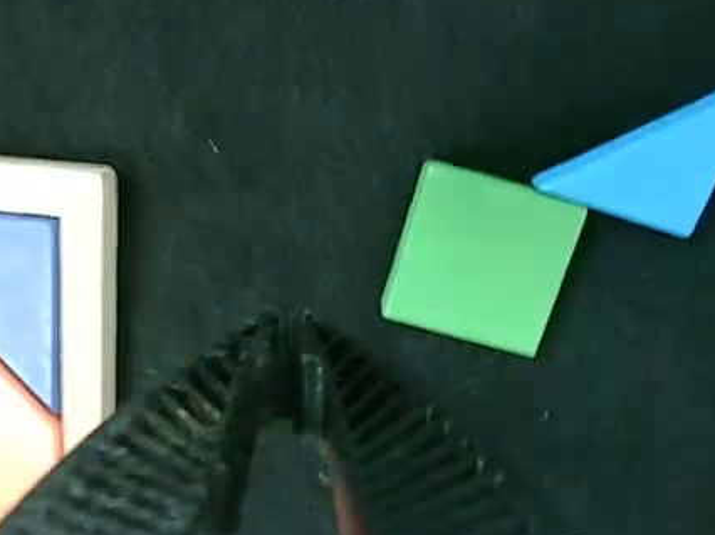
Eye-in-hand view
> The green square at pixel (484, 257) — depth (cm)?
16.4
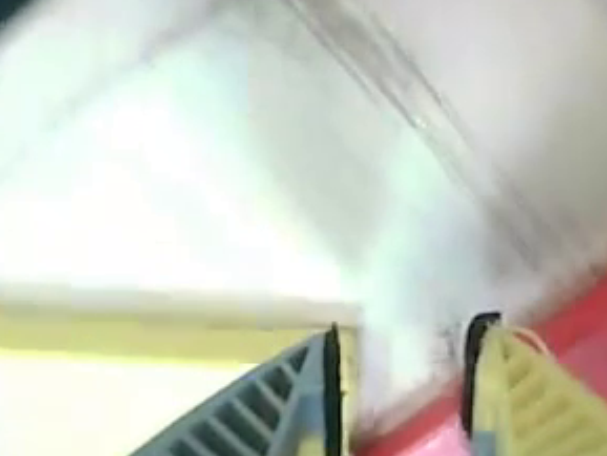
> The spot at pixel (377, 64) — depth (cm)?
10.9
